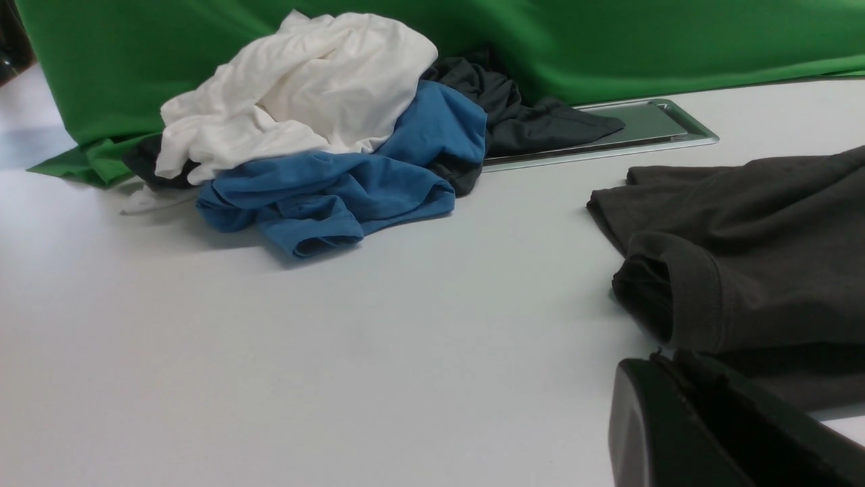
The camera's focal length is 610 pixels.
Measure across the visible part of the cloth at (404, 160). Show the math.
Real size ≈ 20.9 cm
Edge pixels: (259, 227), (485, 124)
Size in the image = √((485 - 259)² + (227 - 124)²) = 248 px
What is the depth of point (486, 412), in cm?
31.1
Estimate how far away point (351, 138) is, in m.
0.52
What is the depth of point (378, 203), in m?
0.47
